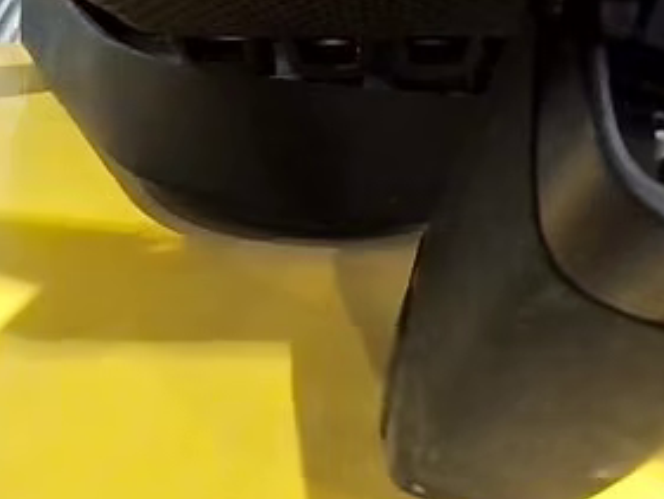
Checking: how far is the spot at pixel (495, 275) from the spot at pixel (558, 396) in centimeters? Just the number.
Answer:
1.4
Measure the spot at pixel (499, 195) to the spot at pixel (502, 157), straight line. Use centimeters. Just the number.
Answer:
0.4
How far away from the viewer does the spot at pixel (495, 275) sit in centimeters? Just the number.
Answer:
6.7
